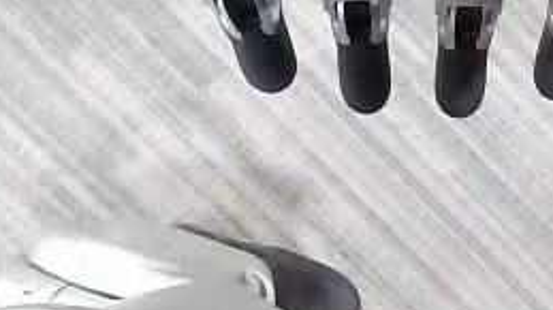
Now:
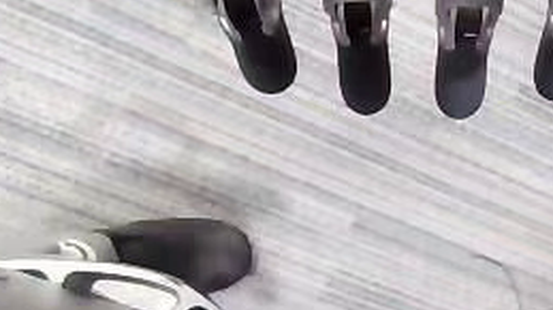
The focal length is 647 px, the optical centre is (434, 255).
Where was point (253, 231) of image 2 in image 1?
[367, 295]
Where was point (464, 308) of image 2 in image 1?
out of view
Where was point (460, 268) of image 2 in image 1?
out of view
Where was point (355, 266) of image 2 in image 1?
out of view
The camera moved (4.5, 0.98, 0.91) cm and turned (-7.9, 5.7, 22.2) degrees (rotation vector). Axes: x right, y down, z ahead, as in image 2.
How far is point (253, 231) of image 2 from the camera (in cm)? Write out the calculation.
In image 1: (367, 295)
Lens distortion: small
Corrected for the turn = (367, 295) rotated by (7.9, -5.7, -22.2) degrees = (306, 243)
Disparity in x = 306 − 253 = 53 px
Pixels from centre = 306 − 434 = -128 px
Depth = (focal length × move right − pixels from centre × move ahead) / disparity = (647 × 4.5 − (-128) × 0.91) / 53 = (2911.5 − (-116.48)) / 53 = 3027.98 / 53 = 57.1 cm
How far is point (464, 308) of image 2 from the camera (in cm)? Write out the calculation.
In image 1: out of view, so can't triangulate
Depth ≈ 62.2 cm
